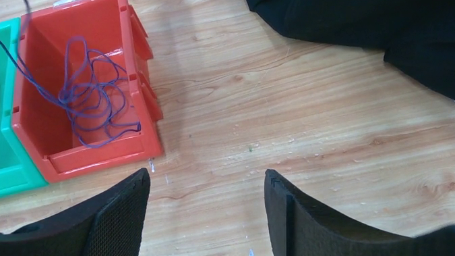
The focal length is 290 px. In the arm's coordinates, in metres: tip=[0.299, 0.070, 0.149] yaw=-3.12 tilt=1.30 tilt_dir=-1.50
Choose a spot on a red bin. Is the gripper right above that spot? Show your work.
Red bin: pixel (99, 19)
Where the gripper would land: (236, 221)
Error right in the image: about -0.144 m
Error up in the image: about 0.215 m
Image right, in the arm's axes = (cos(yaw), sin(yaw)) = (cos(-3.12), sin(-3.12)) = (-1.000, -0.022)
Image up, in the arm's axes = (-sin(yaw), cos(yaw)) = (0.022, -1.000)
Move = error right * image right + error up * image up = -0.144 * (-1.000, -0.022) + 0.215 * (0.022, -1.000) = (0.149, -0.212) m
Goal = tip + move = (0.299, 0.070) + (0.149, -0.212) = (0.448, -0.142) m
Distance to move = sqrt(0.149^2 + (-0.212)^2) = 0.259 m
Lined up (within 0.02 m)? 0.259 >= 0.02, so no
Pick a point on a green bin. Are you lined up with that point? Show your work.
Green bin: pixel (0, 173)
Where the gripper would land: (236, 221)
Error right in the image: about -0.225 m
Error up in the image: about 0.042 m
Image right, in the arm's axes = (cos(yaw), sin(yaw)) = (cos(-3.12), sin(-3.12)) = (-1.000, -0.022)
Image up, in the arm's axes = (-sin(yaw), cos(yaw)) = (0.022, -1.000)
Move = error right * image right + error up * image up = -0.225 * (-1.000, -0.022) + 0.042 * (0.022, -1.000) = (0.226, -0.037) m
Goal = tip + move = (0.299, 0.070) + (0.226, -0.037) = (0.525, 0.033) m
Distance to move = sqrt(0.226^2 + (-0.037)^2) = 0.229 m
Lined up (within 0.02 m)? 0.229 >= 0.02, so no
